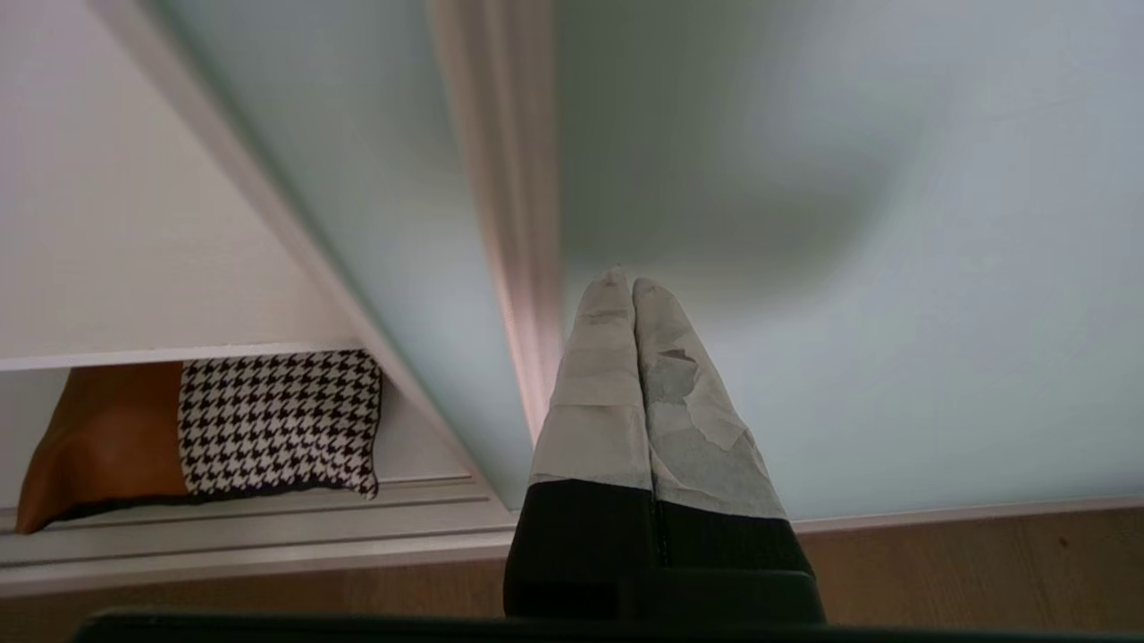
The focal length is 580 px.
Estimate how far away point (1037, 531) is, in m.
0.90
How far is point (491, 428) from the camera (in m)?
0.41
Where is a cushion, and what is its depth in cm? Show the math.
Location: (222, 429)
Edges: (33, 452), (380, 416)
Span in the image = sqrt((380 - 33)**2 + (452 - 416)**2) = 349 px
Real span ~ 39.9 cm
Distance = focal length * real span / span in the image = 580 * 39.9 / 349 = 66.3 cm
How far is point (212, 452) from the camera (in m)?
0.69
